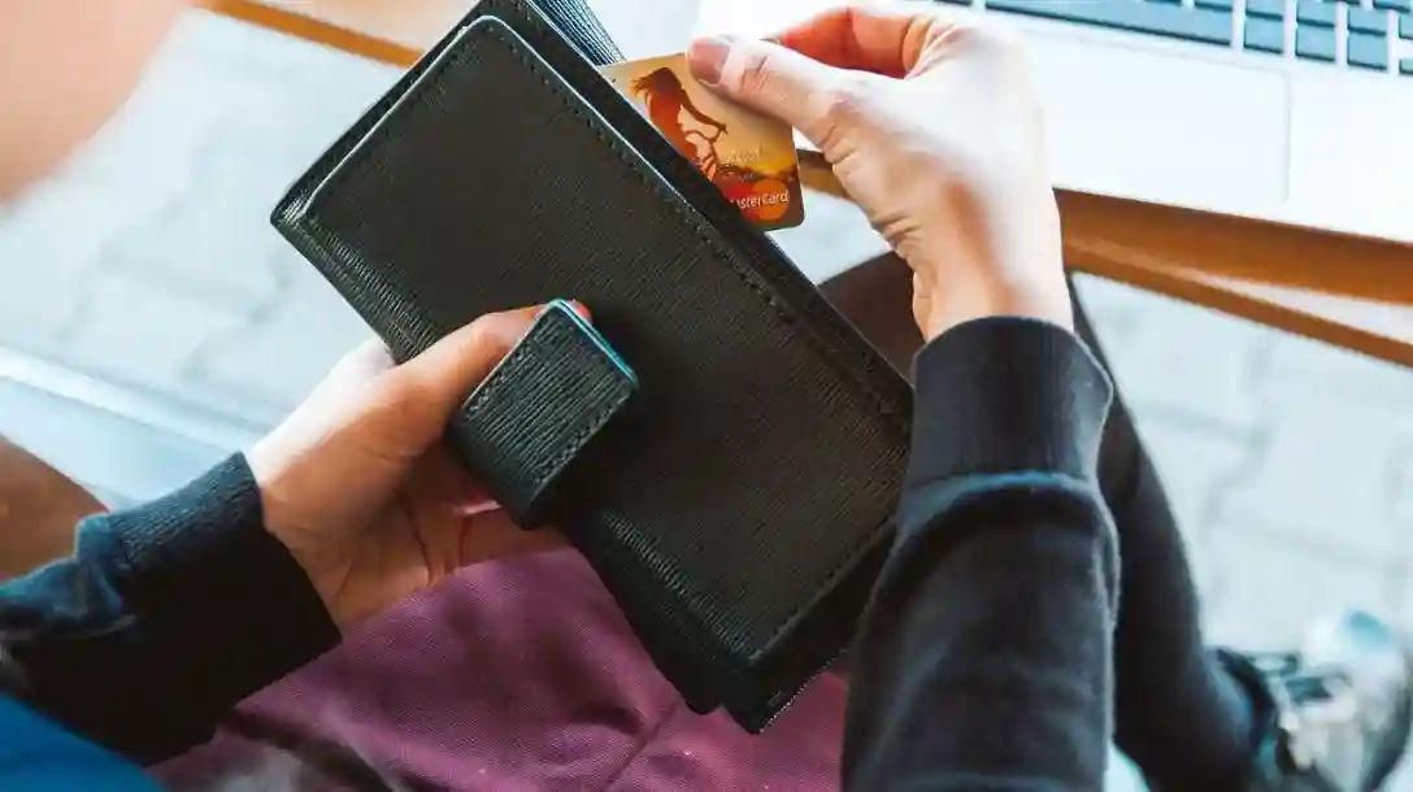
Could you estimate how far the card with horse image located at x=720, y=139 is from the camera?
Approximately 652 mm.
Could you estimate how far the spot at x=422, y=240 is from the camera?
Approximately 652 mm.
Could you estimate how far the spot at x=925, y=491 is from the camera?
Approximately 572 mm.
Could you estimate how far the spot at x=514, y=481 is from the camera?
Approximately 625 mm.
